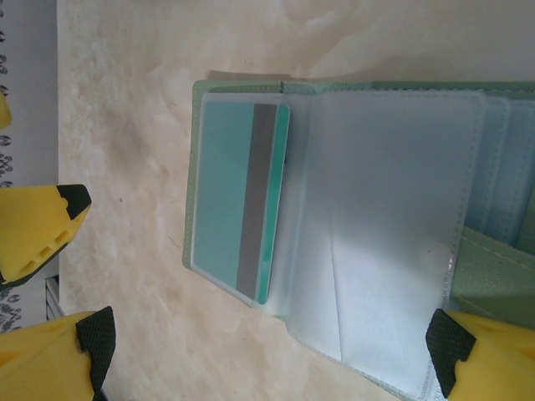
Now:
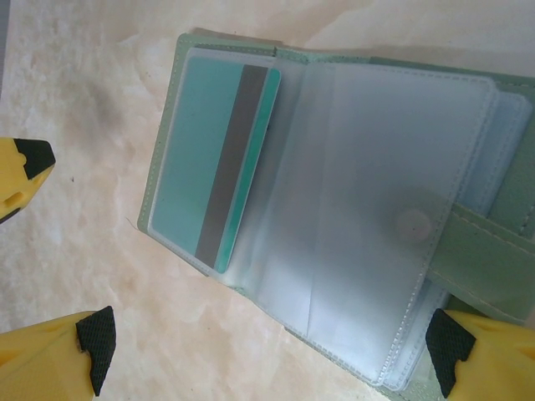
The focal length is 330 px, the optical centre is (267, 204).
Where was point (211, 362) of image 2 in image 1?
[249, 369]
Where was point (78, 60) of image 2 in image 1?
[115, 91]
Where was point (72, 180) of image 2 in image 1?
[120, 200]
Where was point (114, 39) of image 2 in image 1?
[142, 71]
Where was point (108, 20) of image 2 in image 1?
[136, 53]
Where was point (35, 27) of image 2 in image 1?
[79, 62]
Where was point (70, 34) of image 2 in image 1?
[107, 67]
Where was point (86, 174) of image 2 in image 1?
[131, 195]
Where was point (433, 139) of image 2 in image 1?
[432, 172]
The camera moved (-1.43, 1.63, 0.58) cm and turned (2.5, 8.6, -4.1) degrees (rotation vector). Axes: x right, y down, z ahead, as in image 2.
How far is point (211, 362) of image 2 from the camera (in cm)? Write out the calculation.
Match in image 1: (249, 369)
Lens distortion: small
Without the rotation = (249, 369) rotated by (-2.5, -8.6, 4.1) degrees = (185, 388)
Disparity in x = 185 − 211 = -26 px
Pixels from centre = 185 − 267 = -82 px
Depth = (focal length × move right − pixels from centre × move ahead) ÷ disparity = (330 × (-1.43) − (-82) × 0.58) ÷ (-26) = (-471.9 − (-47.56)) ÷ (-26) = -424.34 ÷ (-26) = 16.3 cm
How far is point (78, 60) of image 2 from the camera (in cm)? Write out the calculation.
Match in image 1: (115, 91)
Lens distortion: small
Without the rotation = (115, 91) rotated by (-2.5, -8.6, 4.1) degrees = (62, 85)
Disparity in y = 85 − 60 = 25 px
Pixels from centre = 85 − 204 = -119 px
Depth = (focal length × move down − pixels from centre × move ahead) ÷ disparity = (330 × 1.63 − (-119) × 0.58) ÷ 25 = (537.9 − (-69.02)) ÷ 25 = 606.92 ÷ 25 = 24.3 cm
